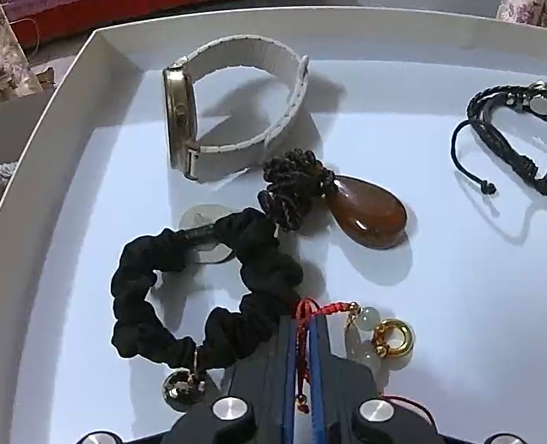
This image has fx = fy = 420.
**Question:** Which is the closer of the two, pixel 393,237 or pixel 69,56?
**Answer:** Pixel 393,237.

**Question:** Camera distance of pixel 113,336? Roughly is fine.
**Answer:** 5 in.

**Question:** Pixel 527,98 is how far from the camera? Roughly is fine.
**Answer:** 7 in.

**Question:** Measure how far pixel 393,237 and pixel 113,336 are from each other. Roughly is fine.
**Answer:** 4 in.

